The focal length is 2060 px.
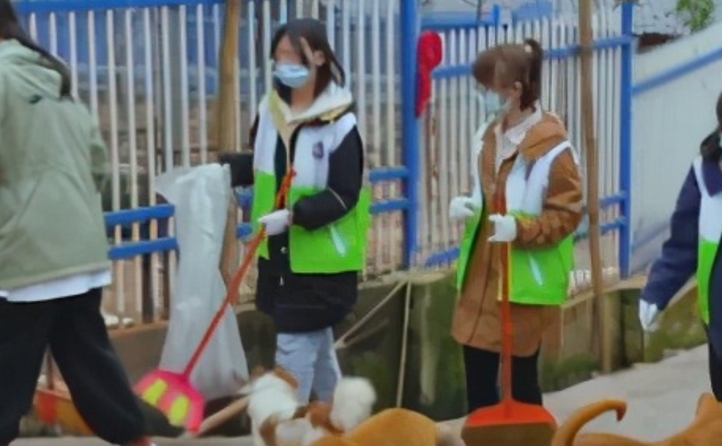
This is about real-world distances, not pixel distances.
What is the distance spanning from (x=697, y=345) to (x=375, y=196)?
3452 millimetres

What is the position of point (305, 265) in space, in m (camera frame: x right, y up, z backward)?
(-0.25, -0.19, -9.18)

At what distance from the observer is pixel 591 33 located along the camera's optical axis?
14.0m

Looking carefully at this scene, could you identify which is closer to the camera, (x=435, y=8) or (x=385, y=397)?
(x=385, y=397)

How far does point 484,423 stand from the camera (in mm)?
8922

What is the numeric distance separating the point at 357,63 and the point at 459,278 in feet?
8.88

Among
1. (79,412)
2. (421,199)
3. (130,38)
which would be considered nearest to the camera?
(79,412)

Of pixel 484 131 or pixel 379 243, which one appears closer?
pixel 484 131

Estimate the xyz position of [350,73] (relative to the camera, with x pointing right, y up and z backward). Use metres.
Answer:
(-0.06, 0.86, -11.86)

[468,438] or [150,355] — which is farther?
[150,355]

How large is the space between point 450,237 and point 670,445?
234 inches

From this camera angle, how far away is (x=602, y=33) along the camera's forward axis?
14.6m

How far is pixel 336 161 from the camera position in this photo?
9065 millimetres

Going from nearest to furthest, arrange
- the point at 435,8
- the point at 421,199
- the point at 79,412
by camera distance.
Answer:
1. the point at 79,412
2. the point at 421,199
3. the point at 435,8

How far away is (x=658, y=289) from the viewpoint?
802 centimetres

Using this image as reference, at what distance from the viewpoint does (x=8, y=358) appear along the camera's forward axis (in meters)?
8.25

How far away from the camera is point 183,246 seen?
9.44 m

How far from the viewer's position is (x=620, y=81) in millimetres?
14848

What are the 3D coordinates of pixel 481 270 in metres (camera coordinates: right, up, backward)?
(0.55, -0.22, -9.37)

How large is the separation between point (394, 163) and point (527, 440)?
3607 millimetres

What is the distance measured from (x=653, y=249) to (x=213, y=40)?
19.5 ft

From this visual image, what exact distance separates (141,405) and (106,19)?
245 centimetres

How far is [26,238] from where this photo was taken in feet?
26.4
